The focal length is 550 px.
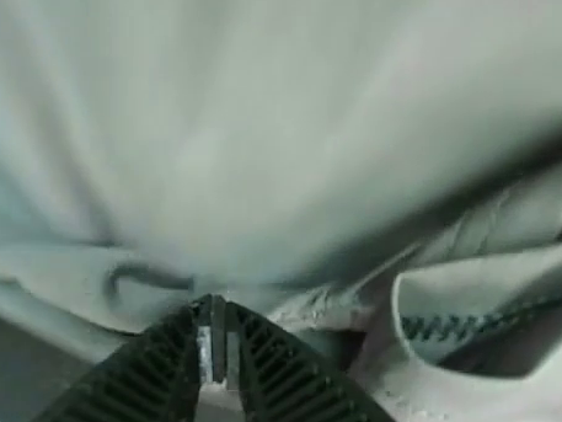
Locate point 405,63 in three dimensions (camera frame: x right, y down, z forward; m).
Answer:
(0.027, -0.032, 0.123)

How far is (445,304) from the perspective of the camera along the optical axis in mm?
136

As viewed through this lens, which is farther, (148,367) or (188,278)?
(188,278)

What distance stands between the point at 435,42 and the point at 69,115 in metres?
0.082

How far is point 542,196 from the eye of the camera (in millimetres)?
129

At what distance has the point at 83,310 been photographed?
0.453 ft

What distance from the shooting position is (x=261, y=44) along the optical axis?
120 millimetres

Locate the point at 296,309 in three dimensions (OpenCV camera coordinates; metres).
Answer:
(0.004, 0.025, 0.140)

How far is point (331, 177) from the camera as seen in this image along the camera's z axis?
0.135 meters

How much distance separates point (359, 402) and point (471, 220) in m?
0.058

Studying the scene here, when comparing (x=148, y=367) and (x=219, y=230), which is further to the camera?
(x=219, y=230)

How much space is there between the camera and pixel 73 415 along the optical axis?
89 millimetres

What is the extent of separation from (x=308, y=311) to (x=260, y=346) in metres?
0.027

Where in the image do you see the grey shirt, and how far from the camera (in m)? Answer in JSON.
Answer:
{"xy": [224, 100], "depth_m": 0.126}

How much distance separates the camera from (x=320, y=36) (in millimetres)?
120

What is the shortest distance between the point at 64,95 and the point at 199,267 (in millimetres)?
53

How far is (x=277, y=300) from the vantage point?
0.470ft
